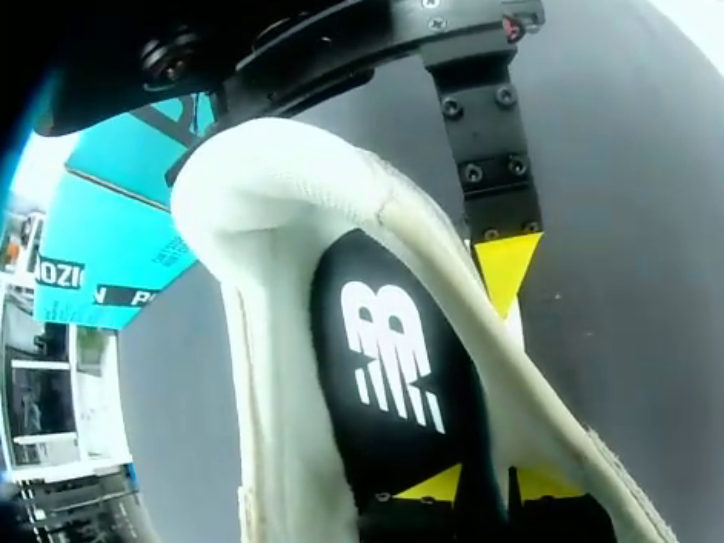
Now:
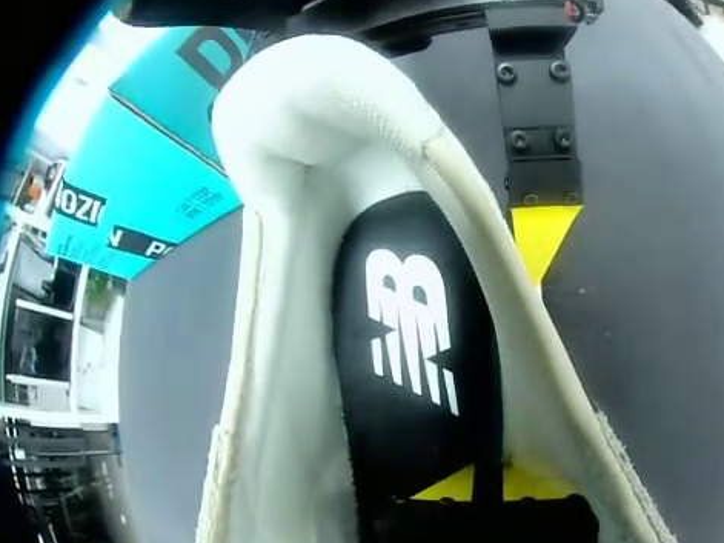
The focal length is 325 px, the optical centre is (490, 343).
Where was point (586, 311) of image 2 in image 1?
[562, 316]
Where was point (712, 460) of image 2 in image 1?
[700, 441]
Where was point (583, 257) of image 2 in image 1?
[554, 263]
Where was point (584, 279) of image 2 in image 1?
[558, 285]
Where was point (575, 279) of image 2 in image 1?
[548, 287]
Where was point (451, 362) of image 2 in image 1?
[433, 385]
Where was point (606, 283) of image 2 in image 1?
[579, 286]
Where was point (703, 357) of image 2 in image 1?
[682, 345]
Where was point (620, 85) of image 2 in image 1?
[576, 75]
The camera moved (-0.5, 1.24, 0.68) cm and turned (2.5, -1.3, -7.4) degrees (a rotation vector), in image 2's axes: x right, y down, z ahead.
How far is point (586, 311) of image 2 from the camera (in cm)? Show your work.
Match in image 1: (562, 316)
Lens distortion: small
With the camera's turn undone = (562, 316) rotated by (-2.5, 1.3, 7.4) degrees = (572, 340)
Parallax in y = 340 - 311 = 29 px
Pixels from centre = 340 - 343 = -3 px
Depth = (focal length · move down - pixels from centre · move ahead) / parallax = (325 · 1.24 - (-3) · 0.68) / 29 = (403 - (-2.04)) / 29 = 405.04 / 29 = 14.0 cm
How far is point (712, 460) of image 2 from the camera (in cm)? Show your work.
Match in image 1: (700, 441)
Lens distortion: too large to triangulate
Depth ≈ 12.2 cm
